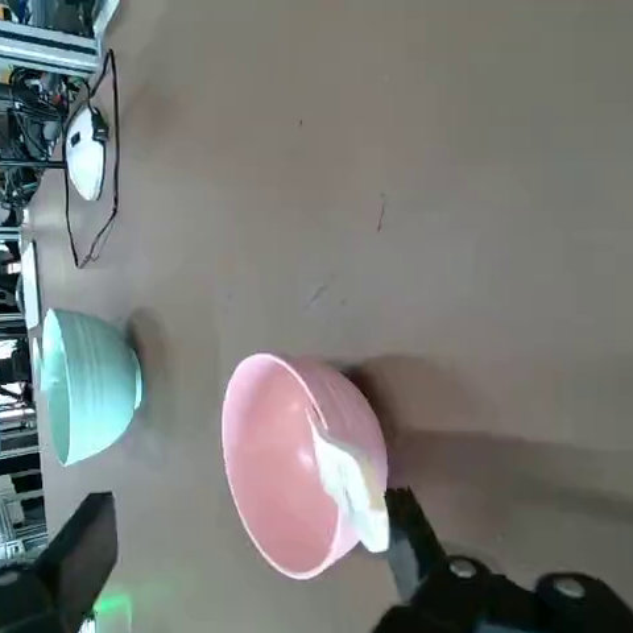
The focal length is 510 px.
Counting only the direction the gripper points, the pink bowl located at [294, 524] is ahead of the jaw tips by 133 mm.
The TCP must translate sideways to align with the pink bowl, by 15 mm to the right.
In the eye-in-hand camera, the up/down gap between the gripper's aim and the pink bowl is 81 mm down.
